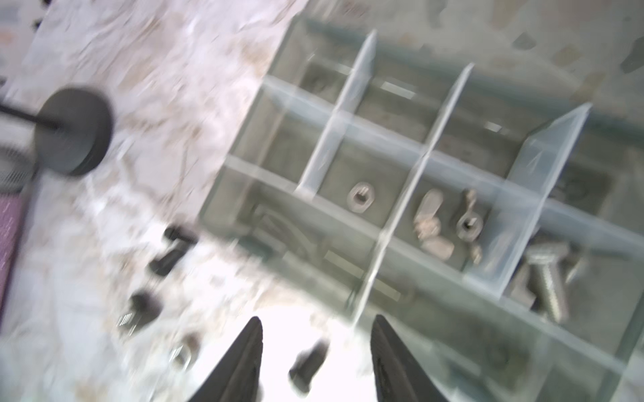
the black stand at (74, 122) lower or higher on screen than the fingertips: higher
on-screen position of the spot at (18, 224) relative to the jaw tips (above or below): above
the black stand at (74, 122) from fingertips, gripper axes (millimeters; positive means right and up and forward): -304, 43, 226
